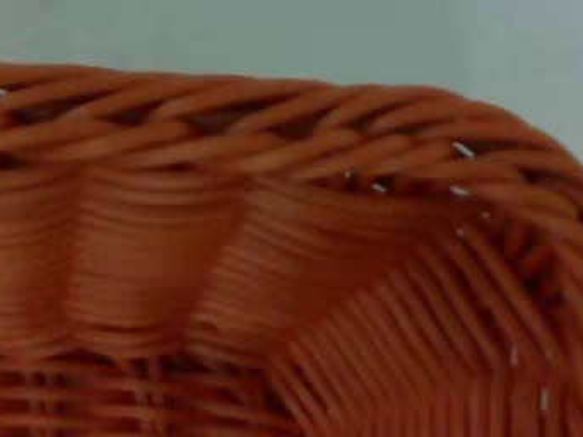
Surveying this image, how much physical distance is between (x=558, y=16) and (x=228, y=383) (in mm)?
125

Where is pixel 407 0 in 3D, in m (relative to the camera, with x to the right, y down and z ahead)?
(0.029, -0.055, 0.261)

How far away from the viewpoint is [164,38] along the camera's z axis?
0.259 meters

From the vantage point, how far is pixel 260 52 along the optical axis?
0.260 metres

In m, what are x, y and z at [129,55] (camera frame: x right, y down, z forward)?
(-0.041, -0.041, 0.258)

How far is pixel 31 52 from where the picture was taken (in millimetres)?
255

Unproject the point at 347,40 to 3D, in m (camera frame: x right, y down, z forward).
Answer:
(0.014, -0.045, 0.260)

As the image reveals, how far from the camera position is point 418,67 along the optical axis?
26.1 centimetres

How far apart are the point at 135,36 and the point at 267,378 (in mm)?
91

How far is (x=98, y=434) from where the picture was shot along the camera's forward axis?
9.32 inches

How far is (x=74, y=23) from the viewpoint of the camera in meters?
0.257

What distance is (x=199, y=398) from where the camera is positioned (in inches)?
9.49

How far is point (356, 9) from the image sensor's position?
260mm

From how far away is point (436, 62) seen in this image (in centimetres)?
26.2
